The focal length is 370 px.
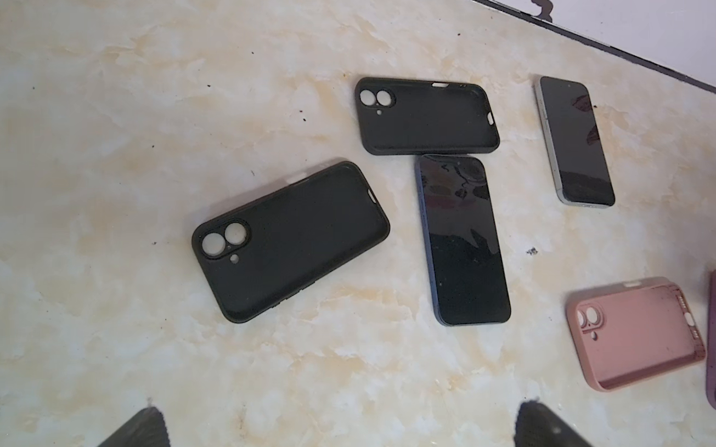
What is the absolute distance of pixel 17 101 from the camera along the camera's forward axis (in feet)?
0.845

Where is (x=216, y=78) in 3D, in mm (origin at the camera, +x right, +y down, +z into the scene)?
(-125, -119, 315)

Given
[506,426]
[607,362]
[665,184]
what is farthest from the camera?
[665,184]

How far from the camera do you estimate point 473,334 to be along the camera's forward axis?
0.316m

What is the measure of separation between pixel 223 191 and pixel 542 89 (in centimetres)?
36.5

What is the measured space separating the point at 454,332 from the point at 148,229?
251 millimetres

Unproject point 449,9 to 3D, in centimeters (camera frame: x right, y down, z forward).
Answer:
(10.7, -23.6, 43.8)

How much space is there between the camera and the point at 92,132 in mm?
268

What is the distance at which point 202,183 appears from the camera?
11.13 inches

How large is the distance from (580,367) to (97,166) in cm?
42.9

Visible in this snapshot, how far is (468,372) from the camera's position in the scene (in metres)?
0.304

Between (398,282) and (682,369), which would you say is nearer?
(398,282)

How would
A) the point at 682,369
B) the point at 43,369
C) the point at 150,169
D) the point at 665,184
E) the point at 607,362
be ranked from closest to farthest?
the point at 43,369 → the point at 150,169 → the point at 607,362 → the point at 682,369 → the point at 665,184

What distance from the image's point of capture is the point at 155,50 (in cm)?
30.5

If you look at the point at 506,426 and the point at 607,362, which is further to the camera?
the point at 607,362

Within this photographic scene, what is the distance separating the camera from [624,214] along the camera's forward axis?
1.371 feet

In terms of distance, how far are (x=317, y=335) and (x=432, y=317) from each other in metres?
0.097

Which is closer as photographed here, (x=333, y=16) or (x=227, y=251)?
(x=227, y=251)

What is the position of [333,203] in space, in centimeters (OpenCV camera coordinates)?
(-2.1, -1.6, 30.8)

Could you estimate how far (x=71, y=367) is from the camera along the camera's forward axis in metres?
0.221

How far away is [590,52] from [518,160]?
224 mm

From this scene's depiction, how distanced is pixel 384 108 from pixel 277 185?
13.2 centimetres

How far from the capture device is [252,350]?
25.7 cm
